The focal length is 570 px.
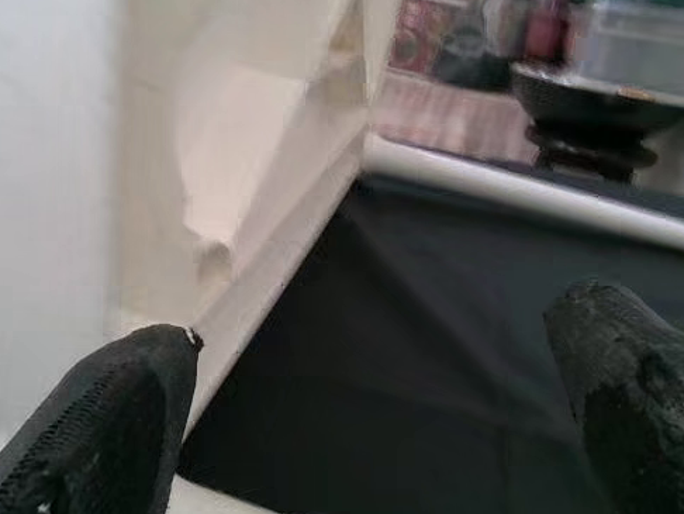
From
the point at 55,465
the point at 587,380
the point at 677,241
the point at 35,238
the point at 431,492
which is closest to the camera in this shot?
the point at 55,465

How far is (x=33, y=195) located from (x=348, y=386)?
0.20m

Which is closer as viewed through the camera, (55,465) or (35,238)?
(55,465)

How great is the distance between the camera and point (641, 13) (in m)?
0.98

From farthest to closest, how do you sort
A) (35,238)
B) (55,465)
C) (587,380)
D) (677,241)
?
1. (677,241)
2. (35,238)
3. (587,380)
4. (55,465)

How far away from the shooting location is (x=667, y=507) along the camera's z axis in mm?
68

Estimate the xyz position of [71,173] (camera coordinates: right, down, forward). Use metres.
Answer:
(-0.056, -0.017, 0.116)

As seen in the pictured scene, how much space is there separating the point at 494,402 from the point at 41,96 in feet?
0.86

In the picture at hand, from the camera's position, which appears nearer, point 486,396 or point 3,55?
point 3,55

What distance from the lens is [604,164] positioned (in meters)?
1.10

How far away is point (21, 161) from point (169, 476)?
7.3cm

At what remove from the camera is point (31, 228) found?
12.1cm

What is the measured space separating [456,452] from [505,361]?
0.339 ft

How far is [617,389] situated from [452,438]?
0.20 metres

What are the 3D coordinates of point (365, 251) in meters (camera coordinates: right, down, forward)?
(0.018, -0.004, 0.448)

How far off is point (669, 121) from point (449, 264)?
816mm

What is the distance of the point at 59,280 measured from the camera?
0.12m

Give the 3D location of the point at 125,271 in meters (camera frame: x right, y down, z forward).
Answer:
(-0.049, 0.003, 0.127)

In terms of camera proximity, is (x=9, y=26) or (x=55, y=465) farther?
(x=9, y=26)

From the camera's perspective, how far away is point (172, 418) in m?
0.09

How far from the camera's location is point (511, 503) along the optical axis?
232 millimetres

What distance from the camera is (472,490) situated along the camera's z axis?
0.24 m

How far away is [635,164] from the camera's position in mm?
1091
